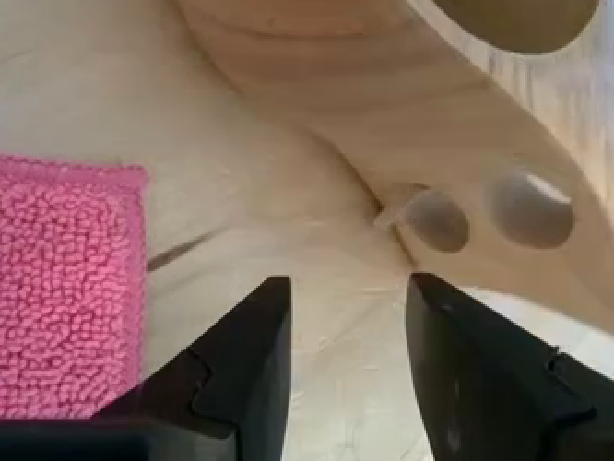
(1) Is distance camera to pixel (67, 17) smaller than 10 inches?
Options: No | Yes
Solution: Yes
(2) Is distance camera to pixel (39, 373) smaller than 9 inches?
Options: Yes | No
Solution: Yes
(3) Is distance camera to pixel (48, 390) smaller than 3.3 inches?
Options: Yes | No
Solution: No
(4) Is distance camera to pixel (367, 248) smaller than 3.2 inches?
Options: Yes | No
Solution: No
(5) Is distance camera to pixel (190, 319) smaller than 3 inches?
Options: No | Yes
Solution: No
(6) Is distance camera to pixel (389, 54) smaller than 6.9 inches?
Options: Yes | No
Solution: Yes
